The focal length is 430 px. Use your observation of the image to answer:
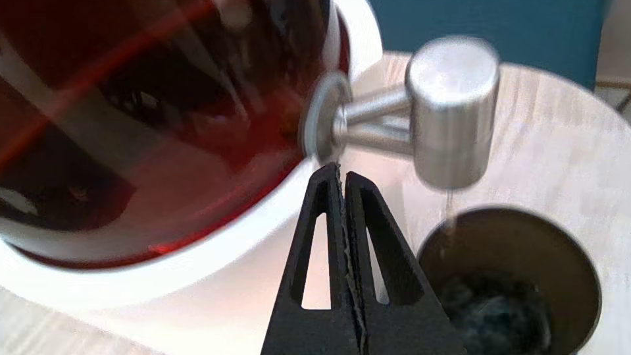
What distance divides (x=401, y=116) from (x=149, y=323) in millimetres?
129

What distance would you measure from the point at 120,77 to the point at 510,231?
19.4 centimetres

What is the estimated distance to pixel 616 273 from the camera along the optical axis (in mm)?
327

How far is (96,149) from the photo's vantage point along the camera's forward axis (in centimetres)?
11.4

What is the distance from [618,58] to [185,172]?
1364 millimetres

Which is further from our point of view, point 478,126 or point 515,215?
point 515,215

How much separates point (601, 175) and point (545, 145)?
0.05 metres

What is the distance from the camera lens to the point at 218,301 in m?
0.17

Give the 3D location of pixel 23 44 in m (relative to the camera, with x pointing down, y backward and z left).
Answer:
(-0.029, -0.092, 0.064)

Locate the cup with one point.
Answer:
(510,284)

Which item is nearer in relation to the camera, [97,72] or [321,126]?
[97,72]

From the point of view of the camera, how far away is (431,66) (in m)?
0.12

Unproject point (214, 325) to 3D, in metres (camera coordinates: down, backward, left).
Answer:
(0.064, -0.183, 0.044)

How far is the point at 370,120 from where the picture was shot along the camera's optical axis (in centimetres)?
14.8

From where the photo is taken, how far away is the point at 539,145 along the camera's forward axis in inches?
15.87

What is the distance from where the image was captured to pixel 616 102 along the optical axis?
1221 mm

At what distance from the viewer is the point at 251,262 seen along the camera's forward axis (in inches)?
6.07

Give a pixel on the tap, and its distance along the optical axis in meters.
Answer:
[453,110], 0.118 meters

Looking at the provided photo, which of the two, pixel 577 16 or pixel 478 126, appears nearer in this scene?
pixel 478 126
